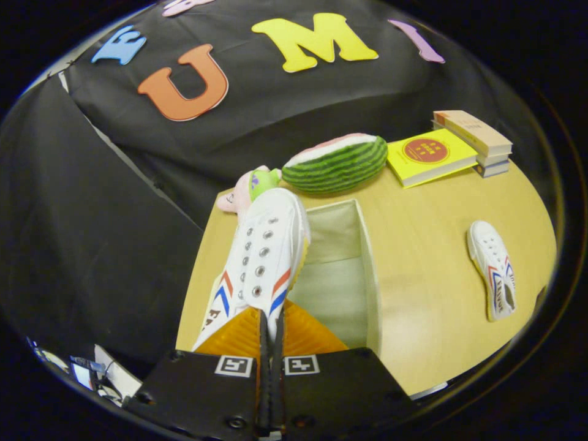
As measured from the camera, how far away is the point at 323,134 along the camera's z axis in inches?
24.11

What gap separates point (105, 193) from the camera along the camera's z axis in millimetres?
497

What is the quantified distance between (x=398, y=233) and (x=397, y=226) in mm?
19

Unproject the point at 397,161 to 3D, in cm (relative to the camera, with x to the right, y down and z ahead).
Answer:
(29.7, -18.9, 47.9)

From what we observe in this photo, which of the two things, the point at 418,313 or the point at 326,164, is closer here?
the point at 418,313

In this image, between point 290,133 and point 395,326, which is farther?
point 290,133

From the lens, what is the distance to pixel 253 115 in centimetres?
54.2

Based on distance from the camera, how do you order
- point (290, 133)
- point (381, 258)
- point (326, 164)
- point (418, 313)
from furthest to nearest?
point (290, 133)
point (326, 164)
point (381, 258)
point (418, 313)

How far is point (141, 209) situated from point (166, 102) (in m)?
0.518

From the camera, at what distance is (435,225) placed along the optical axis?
1.171 ft

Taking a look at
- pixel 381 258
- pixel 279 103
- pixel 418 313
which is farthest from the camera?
pixel 279 103

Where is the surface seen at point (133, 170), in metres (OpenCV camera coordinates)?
(-0.678, -0.254, 0.608)

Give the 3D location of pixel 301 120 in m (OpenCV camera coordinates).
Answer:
(0.035, -0.376, 0.569)

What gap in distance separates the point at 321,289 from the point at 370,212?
23.4cm

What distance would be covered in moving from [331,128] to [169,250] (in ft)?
2.906

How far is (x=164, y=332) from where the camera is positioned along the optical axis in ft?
2.045

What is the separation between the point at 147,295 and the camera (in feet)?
2.019

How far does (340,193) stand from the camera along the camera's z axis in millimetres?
524

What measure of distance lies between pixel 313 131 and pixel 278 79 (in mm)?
239

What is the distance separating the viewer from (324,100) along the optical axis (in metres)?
0.515

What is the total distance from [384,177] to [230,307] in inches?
21.18

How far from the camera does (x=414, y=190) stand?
445 mm

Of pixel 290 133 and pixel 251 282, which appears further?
pixel 290 133
